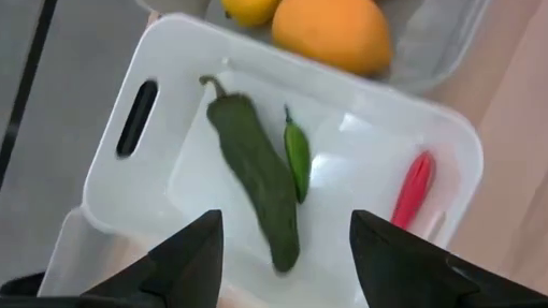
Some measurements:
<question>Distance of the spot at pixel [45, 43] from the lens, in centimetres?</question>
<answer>149.5 centimetres</answer>
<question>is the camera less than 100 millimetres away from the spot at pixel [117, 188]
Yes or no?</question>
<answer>no</answer>
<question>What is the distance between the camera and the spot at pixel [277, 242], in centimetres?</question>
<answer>22.4 centimetres</answer>
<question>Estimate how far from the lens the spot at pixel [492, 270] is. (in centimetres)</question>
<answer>21.8 centimetres</answer>
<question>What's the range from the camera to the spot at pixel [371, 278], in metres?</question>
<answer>0.091 metres</answer>
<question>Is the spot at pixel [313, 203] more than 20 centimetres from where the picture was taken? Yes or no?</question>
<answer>yes</answer>
